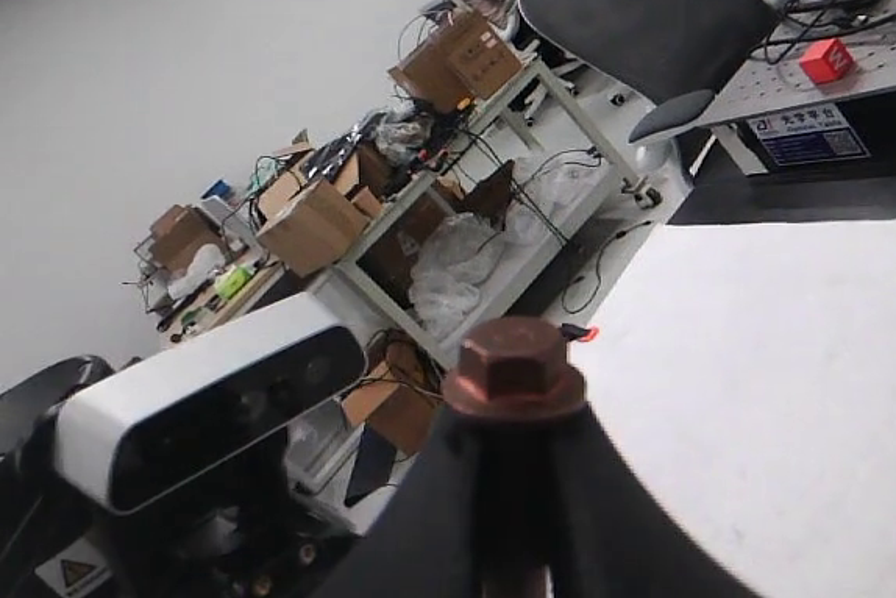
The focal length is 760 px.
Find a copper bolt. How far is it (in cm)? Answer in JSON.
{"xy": [515, 377], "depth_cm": 9.8}
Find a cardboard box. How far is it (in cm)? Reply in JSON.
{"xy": [317, 227], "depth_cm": 263.9}
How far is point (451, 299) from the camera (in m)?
3.097
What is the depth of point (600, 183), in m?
3.151
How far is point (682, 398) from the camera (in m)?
0.613
